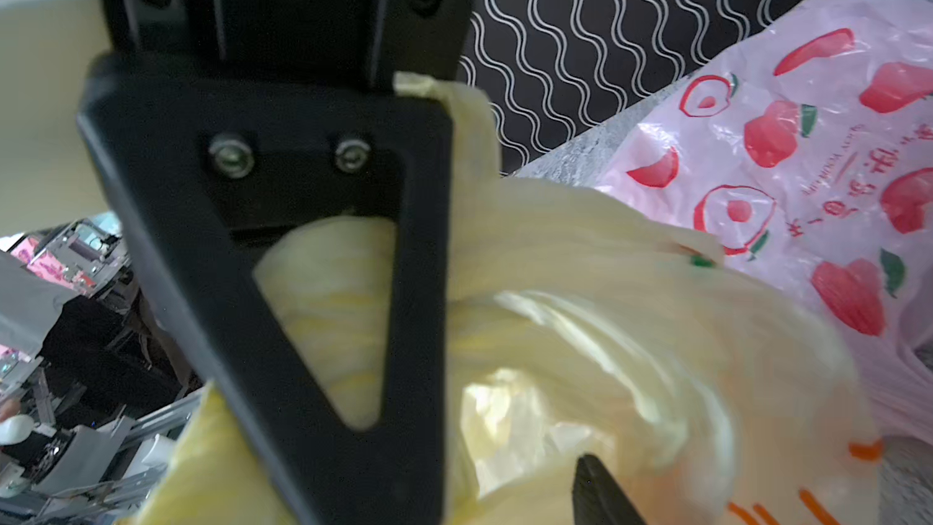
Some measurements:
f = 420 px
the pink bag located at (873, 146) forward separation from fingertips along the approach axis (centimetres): 25.1
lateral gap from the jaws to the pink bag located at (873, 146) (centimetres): right 29.6
